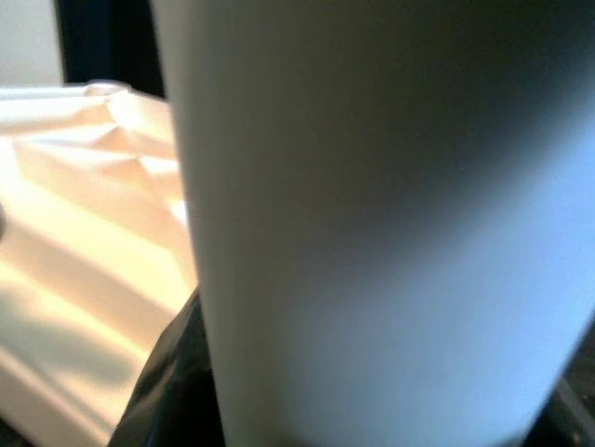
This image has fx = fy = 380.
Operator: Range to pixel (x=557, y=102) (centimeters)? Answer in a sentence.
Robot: That's 4.4 cm.
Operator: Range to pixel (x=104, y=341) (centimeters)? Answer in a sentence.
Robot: That's 16.3 cm.
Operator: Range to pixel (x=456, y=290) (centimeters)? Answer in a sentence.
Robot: That's 5.3 cm.
